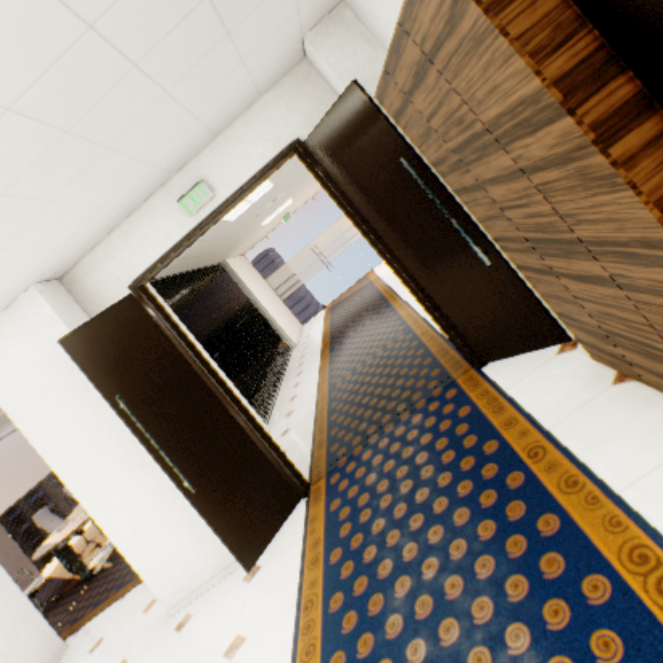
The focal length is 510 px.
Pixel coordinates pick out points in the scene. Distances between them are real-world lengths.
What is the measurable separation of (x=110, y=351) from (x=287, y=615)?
239 centimetres

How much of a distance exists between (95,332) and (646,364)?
3802 mm

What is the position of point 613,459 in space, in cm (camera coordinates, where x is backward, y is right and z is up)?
(-274, 133, -59)

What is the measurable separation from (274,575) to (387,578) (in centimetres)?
127

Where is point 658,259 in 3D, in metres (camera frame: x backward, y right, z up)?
(-1.82, 1.05, 0.25)

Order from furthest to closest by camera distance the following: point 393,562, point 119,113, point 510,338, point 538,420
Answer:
point 510,338
point 538,420
point 393,562
point 119,113

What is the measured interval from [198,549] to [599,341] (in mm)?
3530

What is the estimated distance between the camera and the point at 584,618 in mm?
2149

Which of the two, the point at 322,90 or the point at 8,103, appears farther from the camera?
the point at 322,90

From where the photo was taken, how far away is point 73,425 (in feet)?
14.3

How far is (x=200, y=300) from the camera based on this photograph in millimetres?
9882

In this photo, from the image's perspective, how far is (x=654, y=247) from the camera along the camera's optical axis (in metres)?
1.78

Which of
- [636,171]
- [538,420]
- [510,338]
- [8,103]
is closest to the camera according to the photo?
[636,171]

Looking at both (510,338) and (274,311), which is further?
(274,311)

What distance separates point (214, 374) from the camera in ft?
15.6

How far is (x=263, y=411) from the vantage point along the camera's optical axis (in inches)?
349

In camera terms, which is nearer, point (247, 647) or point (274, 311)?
point (247, 647)

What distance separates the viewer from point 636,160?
161 centimetres

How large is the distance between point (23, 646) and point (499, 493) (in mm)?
5387

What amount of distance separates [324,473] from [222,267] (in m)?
9.37

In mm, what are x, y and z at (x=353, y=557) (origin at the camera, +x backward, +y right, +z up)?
(-3510, 110, -1433)

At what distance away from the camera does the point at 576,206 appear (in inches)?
79.6

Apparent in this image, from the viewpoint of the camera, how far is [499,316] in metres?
4.22
